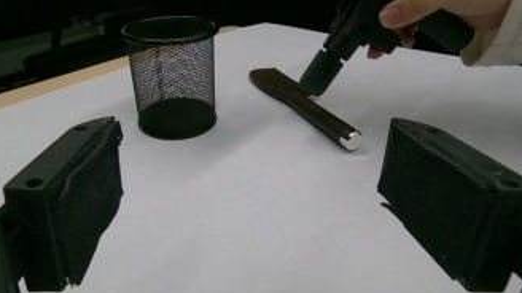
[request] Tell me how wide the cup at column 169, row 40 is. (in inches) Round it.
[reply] 3
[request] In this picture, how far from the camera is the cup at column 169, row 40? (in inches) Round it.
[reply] 11
